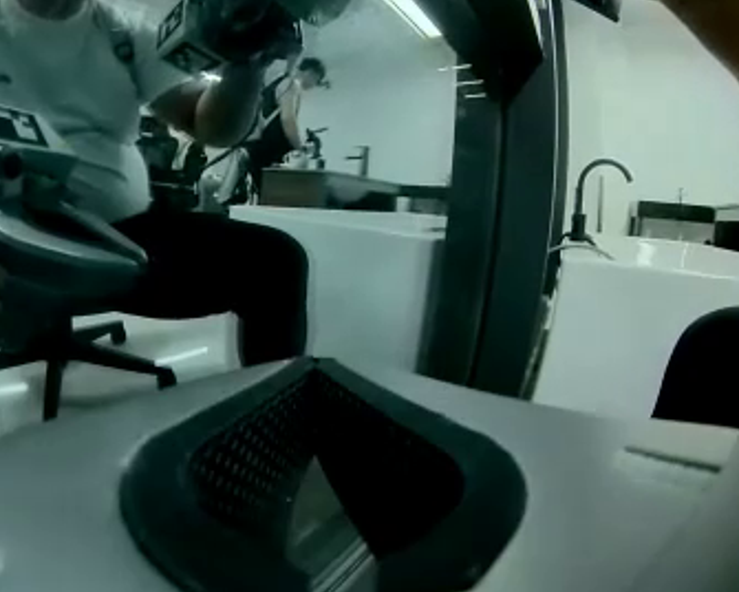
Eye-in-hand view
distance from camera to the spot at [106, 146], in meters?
0.392
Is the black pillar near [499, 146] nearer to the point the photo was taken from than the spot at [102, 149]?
No.
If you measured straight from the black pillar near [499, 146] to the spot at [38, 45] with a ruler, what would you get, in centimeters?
76.1
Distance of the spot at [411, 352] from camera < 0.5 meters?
No.
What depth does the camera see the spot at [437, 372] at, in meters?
0.714
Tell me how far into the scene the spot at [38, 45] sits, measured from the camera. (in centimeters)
23.2
